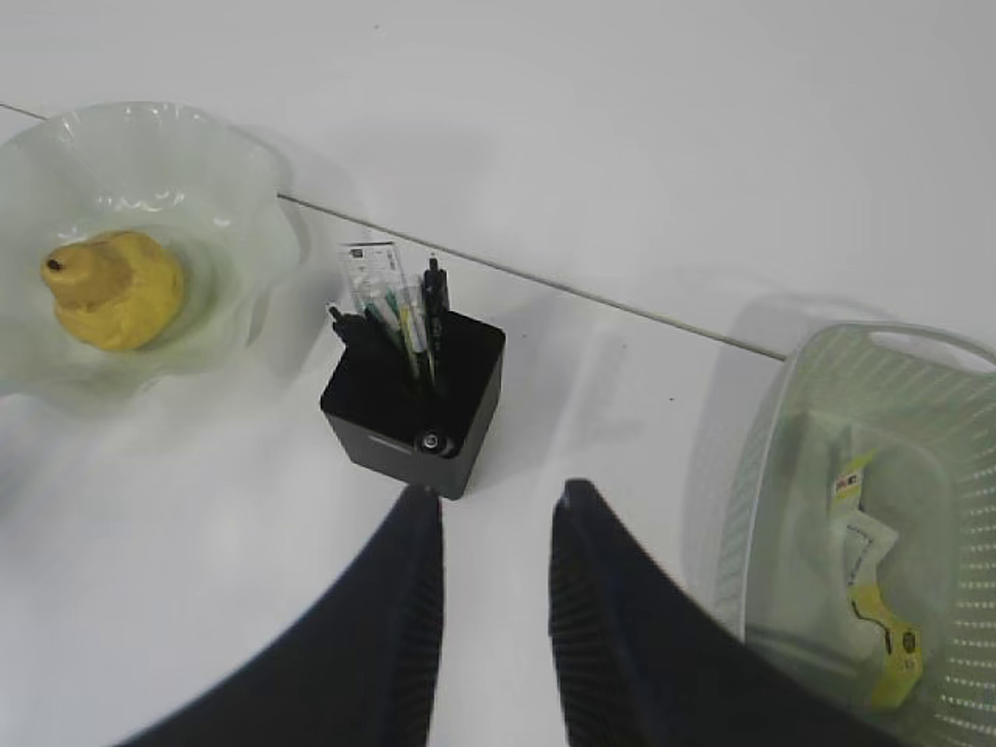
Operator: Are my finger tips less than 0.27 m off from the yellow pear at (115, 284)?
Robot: Nope.
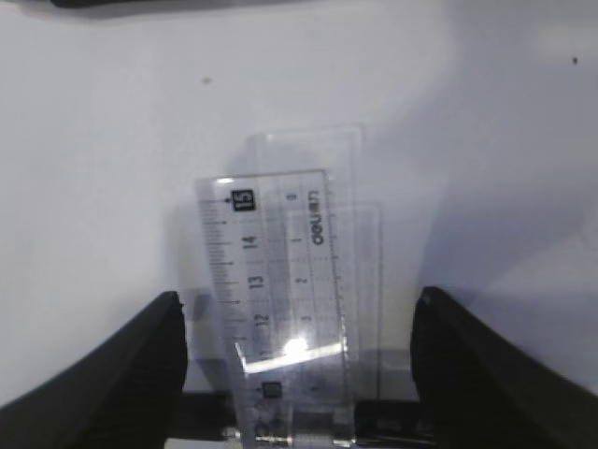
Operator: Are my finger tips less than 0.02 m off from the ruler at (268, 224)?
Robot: Nope.
